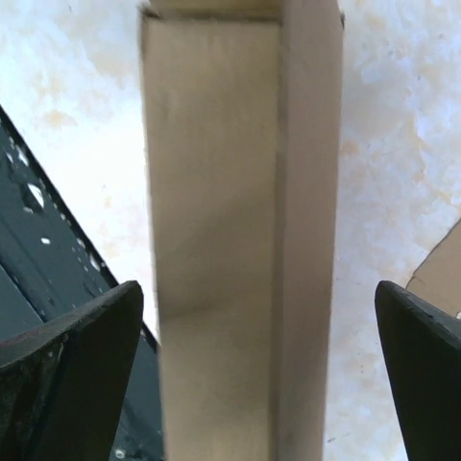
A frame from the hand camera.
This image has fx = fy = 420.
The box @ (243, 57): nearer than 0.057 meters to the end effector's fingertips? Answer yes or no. No.
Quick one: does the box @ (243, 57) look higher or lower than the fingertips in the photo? Higher.
